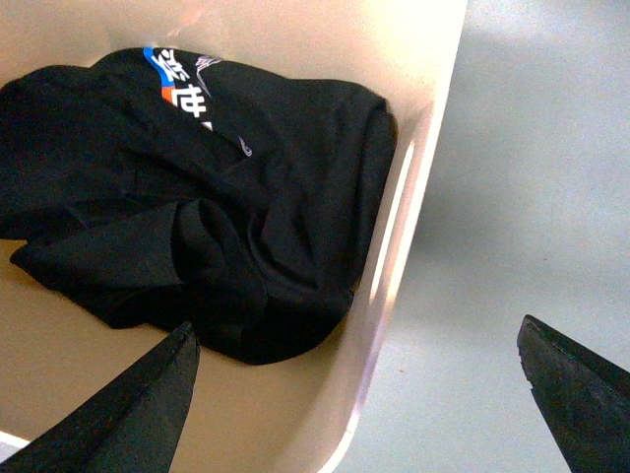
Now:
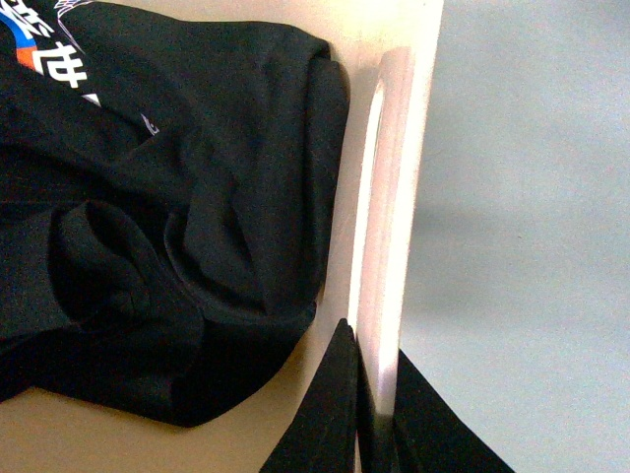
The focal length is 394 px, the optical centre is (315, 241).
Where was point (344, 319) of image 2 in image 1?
moved
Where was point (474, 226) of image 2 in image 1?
[497, 237]
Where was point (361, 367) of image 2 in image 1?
on the gripper
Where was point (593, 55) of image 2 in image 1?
out of view
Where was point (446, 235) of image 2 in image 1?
[468, 243]
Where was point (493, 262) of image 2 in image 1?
[514, 274]
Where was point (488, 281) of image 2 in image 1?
[508, 292]
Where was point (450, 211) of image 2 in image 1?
[474, 221]
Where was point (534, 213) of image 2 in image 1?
[559, 228]
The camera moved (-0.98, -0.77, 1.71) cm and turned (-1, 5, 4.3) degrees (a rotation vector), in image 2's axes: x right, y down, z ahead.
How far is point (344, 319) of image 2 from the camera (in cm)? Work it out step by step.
Match in image 1: it moved, so can't triangulate
Depth ≈ 9.4 cm
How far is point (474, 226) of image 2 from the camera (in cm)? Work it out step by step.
Match in image 1: (497, 237)
Lens distortion: small
Without the rotation = (497, 237) rotated by (1, -5, -4.3) degrees = (456, 218)
Disparity in x = 456 − 474 = -18 px
Pixels from centre = 456 − 315 = 141 px
Depth = (focal length × move right − pixels from centre × move ahead) / disparity = (394 × (-0.98) − 141 × 1.71) / (-18) = (-386.12 − 241.11) / (-18) = -627.23 / (-18) = 34.8 cm
